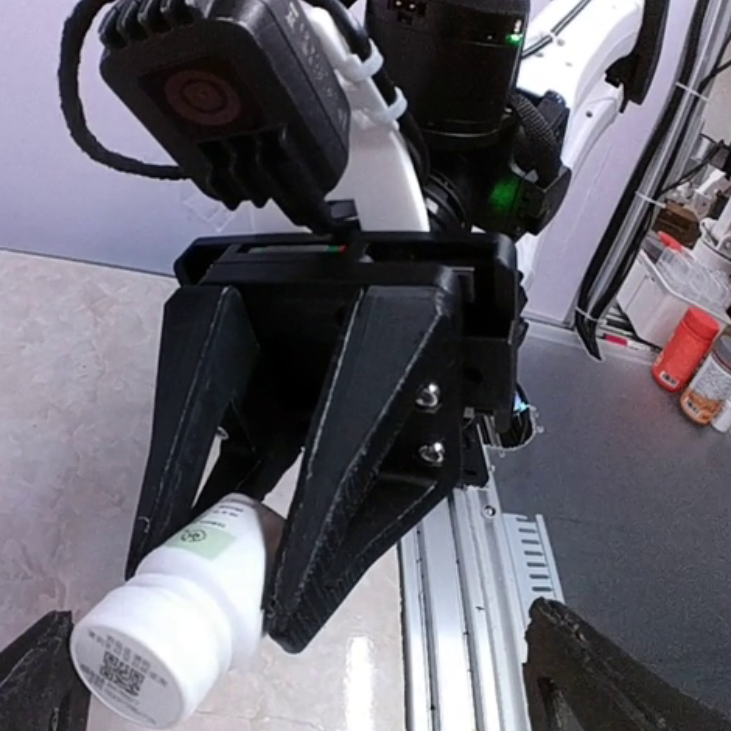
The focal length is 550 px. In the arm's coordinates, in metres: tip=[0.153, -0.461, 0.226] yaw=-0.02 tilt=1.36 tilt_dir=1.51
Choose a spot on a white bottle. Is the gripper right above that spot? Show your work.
White bottle: at (151, 649)
Going straight down, the gripper lands at: (300, 649)
Offset right in the picture ≈ -0.027 m
Offset up in the picture ≈ -0.009 m
Picture right, in the arm's axes = (cos(yaw), sin(yaw)) = (cos(-0.02), sin(-0.02)) = (1.000, -0.020)
Picture up, in the arm's axes = (-sin(yaw), cos(yaw)) = (0.020, 1.000)
Move = offset right * picture right + offset up * picture up = -0.027 * (1.000, -0.020) + (-0.009) * (0.020, 1.000) = (-0.027, -0.008) m
Goal = tip + move = (0.153, -0.461) + (-0.027, -0.008) = (0.126, -0.469) m
Length of the move = sqrt((-0.027)^2 + (-0.008)^2) = 0.028 m
Lined up (within 0.02 m)? 0.028 >= 0.02, so no
